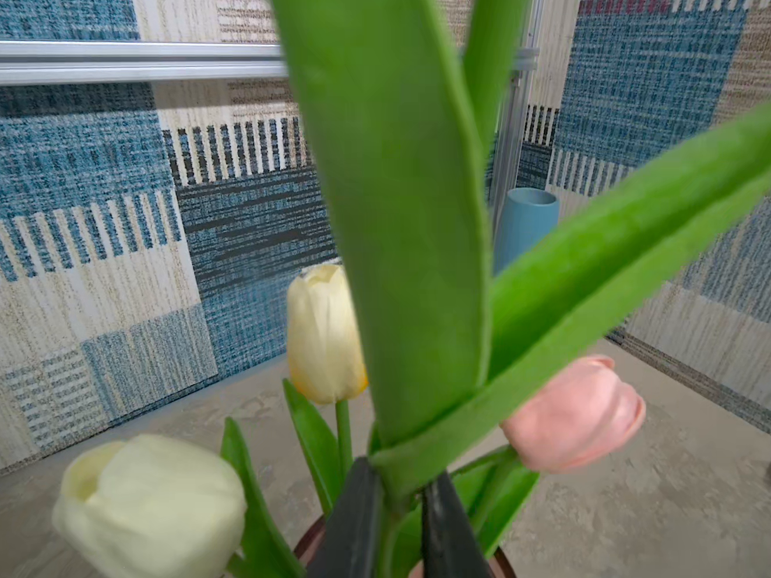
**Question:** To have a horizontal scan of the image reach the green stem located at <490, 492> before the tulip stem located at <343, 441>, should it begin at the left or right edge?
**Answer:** Right

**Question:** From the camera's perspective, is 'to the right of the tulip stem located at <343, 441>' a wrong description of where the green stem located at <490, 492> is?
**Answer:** No

